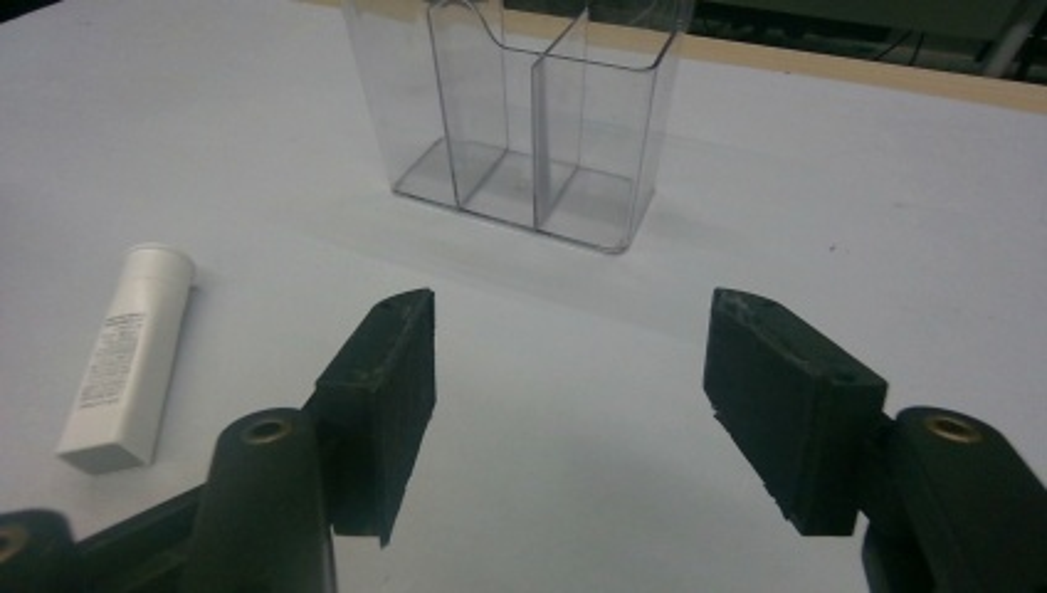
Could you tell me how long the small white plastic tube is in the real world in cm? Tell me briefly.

Roughly 8.7 centimeters.

